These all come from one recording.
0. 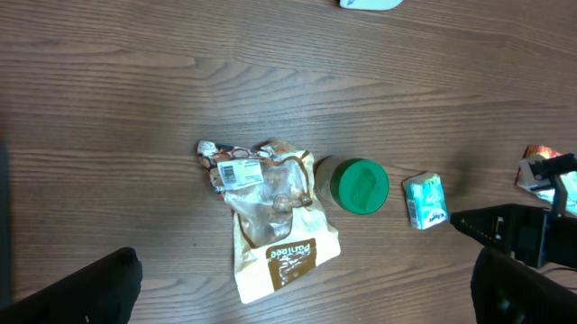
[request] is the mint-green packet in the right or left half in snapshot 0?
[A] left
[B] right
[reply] [B]
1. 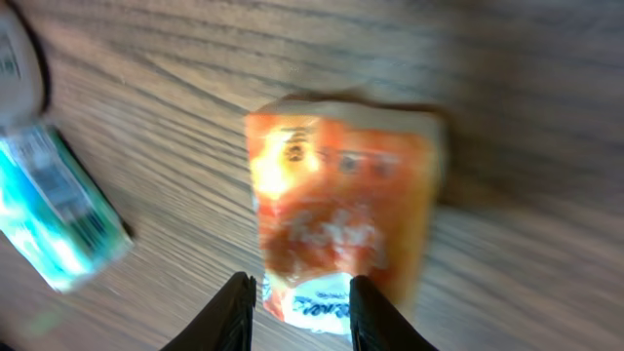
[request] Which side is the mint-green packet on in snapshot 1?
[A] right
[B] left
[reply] [B]
